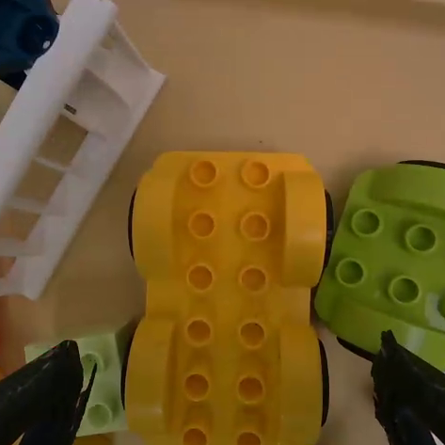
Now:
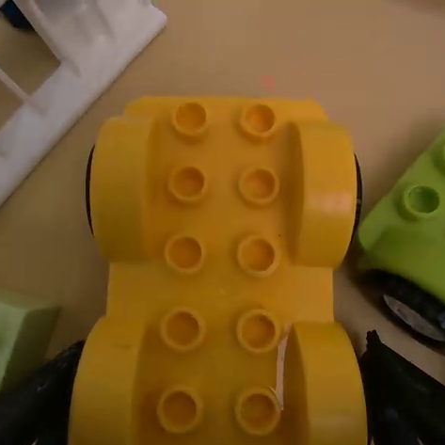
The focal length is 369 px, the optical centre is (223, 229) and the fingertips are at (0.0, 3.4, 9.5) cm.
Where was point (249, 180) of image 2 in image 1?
[248, 222]
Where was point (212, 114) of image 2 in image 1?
[220, 170]
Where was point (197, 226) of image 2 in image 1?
[208, 257]
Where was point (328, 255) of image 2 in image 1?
[306, 278]
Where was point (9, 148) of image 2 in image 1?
[63, 208]
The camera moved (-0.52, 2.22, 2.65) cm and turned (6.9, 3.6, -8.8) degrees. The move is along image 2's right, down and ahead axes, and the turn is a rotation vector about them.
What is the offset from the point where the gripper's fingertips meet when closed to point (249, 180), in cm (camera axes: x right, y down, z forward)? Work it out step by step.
In image 1: (248, 222)
Lens distortion: small
With the camera's turn undone = (248, 222) rotated by (-6.9, -3.6, 8.8) degrees = (222, 269)
Parallax in y = 269 - 180 = 89 px
Pixels from centre = 269 - 229 = 40 px
Depth = (focal length * move down - pixels from centre * move ahead) / parallax = (369 * 2.22 - 40 * 2.65) / 89 = (819.18 - 106) / 89 = 713.18 / 89 = 8.0 cm
Right of the camera = (x - centre x) * depth / focal length = (249 - 223) * 8.0 / 369 = 0.6 cm
Down from the camera = (y - centre y) * depth / focal length = (180 - 229) * 8.0 / 369 = -1.1 cm
Offset = (right, down, depth) - fingertips = (0.6, -1.1, 8.0) - (0.0, 3.4, 9.5) = (0.6, -4.5, -1.5) cm
Between the fingers? no
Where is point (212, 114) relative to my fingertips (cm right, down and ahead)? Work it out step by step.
In image 1: (220, 170)
Lens distortion: small
With the camera's turn undone = (220, 170) rotated by (-6.9, -3.6, 8.8) degrees = (203, 213)
Parallax in y = 213 - 114 = 99 px
Pixels from centre = 213 - 229 = -16 px
Depth = (focal length * move down - pixels from centre * move ahead) / parallax = (369 * 2.22 - (-16) * 2.65) / 99 = (819.18 - (-42.4)) / 99 = 861.58 / 99 = 8.7 cm
Right of the camera = (x - centre x) * depth / focal length = (212 - 223) * 8.7 / 369 = -0.3 cm
Down from the camera = (y - centre y) * depth / focal length = (114 - 229) * 8.7 / 369 = -2.7 cm
Offset = (right, down, depth) - fingertips = (-0.3, -2.7, 8.7) - (0.0, 3.4, 9.5) = (-0.3, -6.1, -0.8) cm
Between the fingers? no
